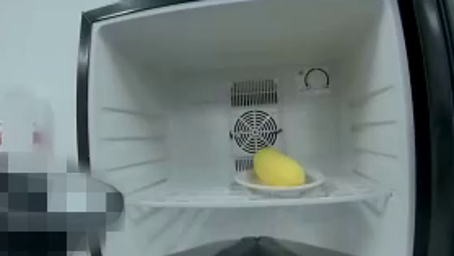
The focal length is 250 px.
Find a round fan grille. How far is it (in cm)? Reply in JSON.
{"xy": [257, 131], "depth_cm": 44.0}
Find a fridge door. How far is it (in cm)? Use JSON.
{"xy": [451, 123], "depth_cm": 19.1}
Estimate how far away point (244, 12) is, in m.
0.275
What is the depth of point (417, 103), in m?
0.232
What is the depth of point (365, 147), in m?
0.354
